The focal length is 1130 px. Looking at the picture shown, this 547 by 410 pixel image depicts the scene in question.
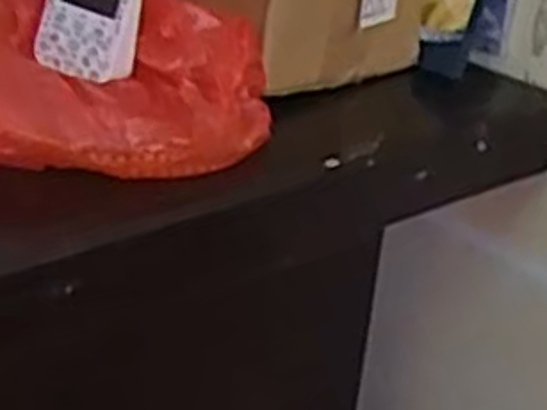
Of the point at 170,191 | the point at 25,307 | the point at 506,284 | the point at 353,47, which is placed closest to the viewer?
the point at 25,307

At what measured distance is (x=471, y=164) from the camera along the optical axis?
85.0 centimetres

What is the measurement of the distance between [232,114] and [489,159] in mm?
225

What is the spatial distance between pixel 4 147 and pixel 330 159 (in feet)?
0.711

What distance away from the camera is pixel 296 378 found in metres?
0.879

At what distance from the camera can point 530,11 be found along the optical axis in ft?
3.019

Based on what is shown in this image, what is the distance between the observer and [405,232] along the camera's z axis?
38.66 inches

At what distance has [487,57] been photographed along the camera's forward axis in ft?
3.065

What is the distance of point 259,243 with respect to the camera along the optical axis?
73.6 cm

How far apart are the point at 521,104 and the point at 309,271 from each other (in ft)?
0.731

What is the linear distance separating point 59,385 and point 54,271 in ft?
0.362

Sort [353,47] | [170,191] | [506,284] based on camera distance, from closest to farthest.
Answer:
[170,191], [353,47], [506,284]

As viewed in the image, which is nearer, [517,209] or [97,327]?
[97,327]

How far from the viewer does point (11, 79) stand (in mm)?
704

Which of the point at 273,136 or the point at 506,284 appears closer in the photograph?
the point at 273,136

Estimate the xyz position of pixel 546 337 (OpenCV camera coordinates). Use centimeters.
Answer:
(22.6, 11.0, 97.4)

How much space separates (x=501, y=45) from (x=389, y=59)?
101mm

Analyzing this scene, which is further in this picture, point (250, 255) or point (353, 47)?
point (353, 47)

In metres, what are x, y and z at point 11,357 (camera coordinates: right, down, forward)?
(-0.155, 0.091, 0.664)

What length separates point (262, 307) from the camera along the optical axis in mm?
800

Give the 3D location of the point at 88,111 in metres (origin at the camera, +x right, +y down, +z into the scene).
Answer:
(-0.109, -0.055, 0.660)

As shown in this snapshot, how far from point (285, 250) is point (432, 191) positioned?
129mm

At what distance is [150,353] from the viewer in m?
0.735
